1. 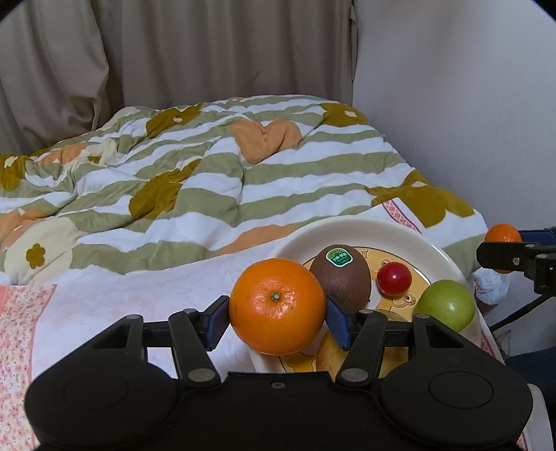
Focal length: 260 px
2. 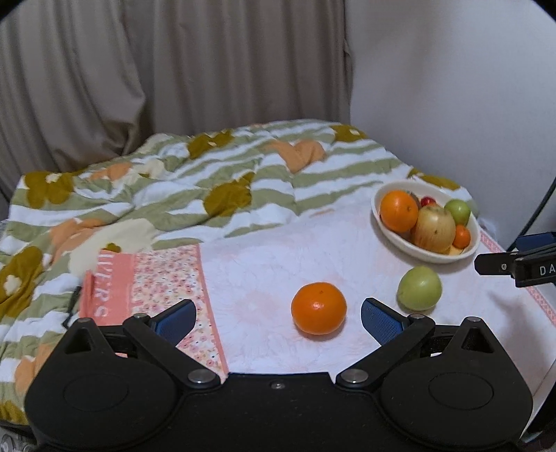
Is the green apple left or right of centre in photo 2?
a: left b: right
b: right
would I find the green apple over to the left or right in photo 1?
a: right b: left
a: right
